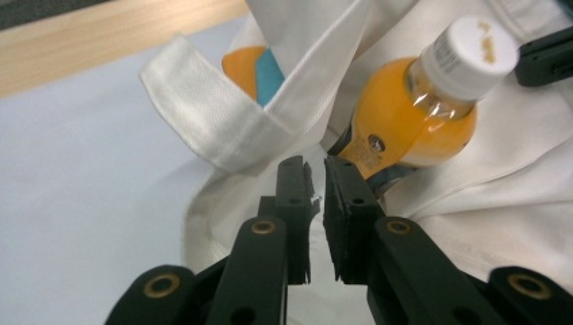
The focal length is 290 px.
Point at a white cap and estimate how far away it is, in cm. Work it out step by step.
Pixel: (470, 57)
Endpoints: (440, 88), (501, 27)
Span in pixels = √((501 − 440)² + (88 − 27)²) = 86 px
True span ≈ 3.3 cm
Distance from the camera = focal length × true span ÷ span in pixels = 290 × 3.3 ÷ 86 = 11.1 cm
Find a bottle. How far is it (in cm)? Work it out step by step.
Pixel: (412, 125)
Endpoints: (383, 168), (476, 17)
Span in pixels = √((476 − 383)² + (168 − 17)²) = 177 px
True span ≈ 7.9 cm
Distance from the camera = focal length × true span ÷ span in pixels = 290 × 7.9 ÷ 177 = 12.9 cm
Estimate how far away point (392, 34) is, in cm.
20.3
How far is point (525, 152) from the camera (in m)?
0.207
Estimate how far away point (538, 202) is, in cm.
19.2
